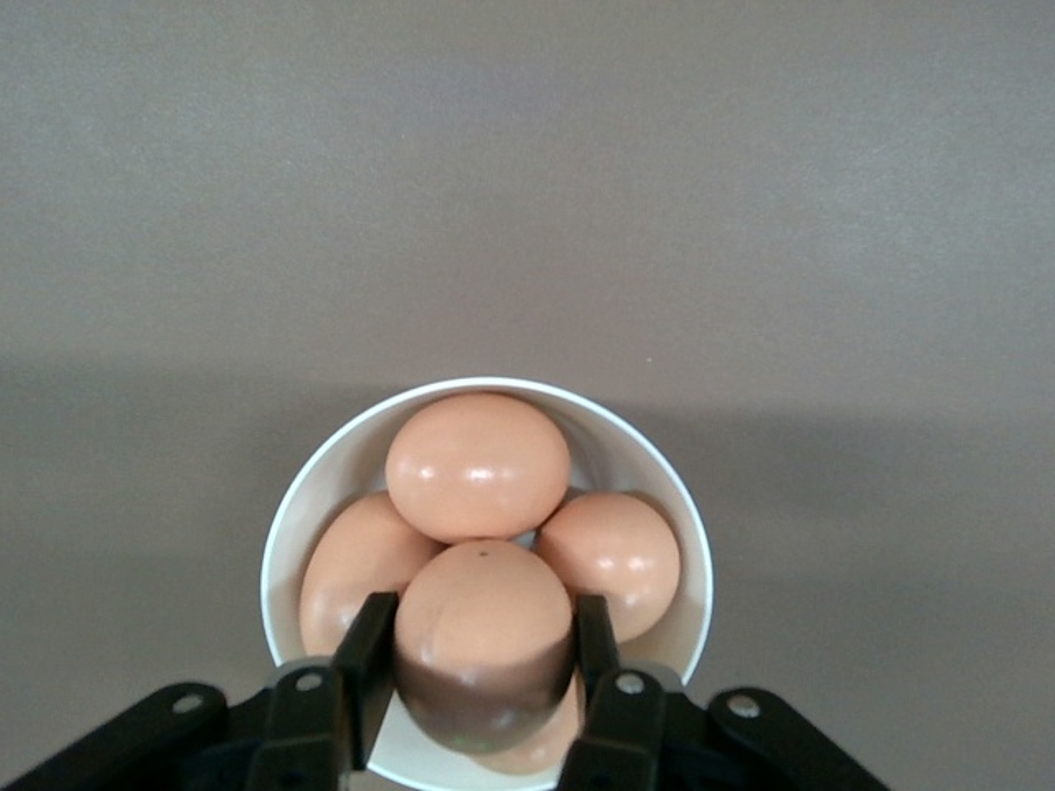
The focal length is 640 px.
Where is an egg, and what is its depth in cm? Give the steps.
Pixel: (478, 468)
Opposite edges: (385, 475), (569, 457)
Size in pixels = √((569 − 385)² + (475 − 457)²) = 185 px
Actual size ≈ 5.0 cm
Depth = focal length × actual size ÷ size in pixels = 640 × 5.0 ÷ 185 = 17.3 cm
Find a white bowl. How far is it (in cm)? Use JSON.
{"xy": [614, 460], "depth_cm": 18.8}
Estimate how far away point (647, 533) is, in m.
0.170
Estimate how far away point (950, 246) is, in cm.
20.4
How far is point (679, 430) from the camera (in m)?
0.210
